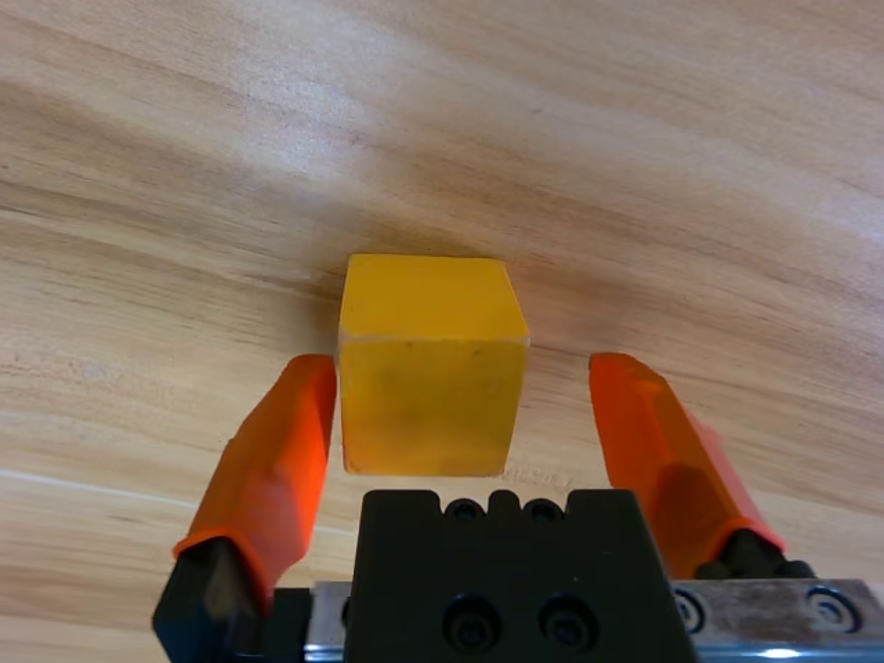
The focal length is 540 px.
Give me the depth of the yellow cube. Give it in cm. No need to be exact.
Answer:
11
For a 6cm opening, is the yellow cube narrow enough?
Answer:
Yep
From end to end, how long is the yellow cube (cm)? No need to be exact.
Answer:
5
